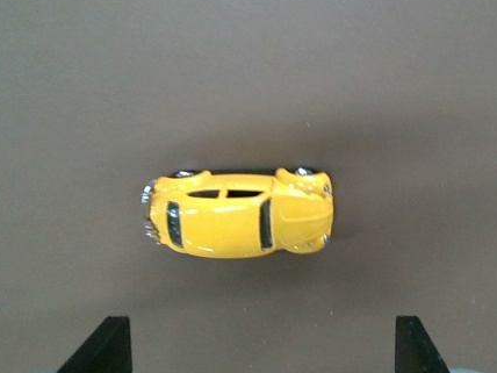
Question: Please state the horizontal and vertical adjustment that aligns the gripper's axis with the yellow beetle car. Answer in a sentence.
Answer: For a straight-on approach to the yellow beetle car, shift the end effector 0.03 meters left and 0.02 meters up.

Question: Determine if the end effector, advanced 0.18 meters along its pointing direction, would still be short of the yellow beetle car.
Answer: nope

